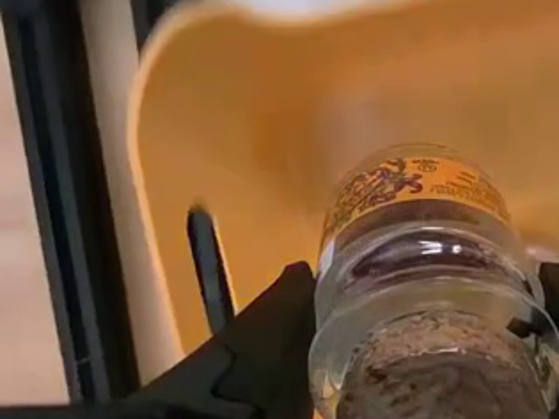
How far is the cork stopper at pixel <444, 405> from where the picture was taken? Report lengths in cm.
About 7.0 centimeters
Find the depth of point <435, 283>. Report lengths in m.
About 0.075 meters
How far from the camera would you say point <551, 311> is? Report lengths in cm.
About 8.3 centimeters
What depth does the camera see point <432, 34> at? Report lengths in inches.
About 7.2 inches
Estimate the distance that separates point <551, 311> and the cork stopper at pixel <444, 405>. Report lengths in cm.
About 2.6 centimeters
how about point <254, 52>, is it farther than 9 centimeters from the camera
Yes
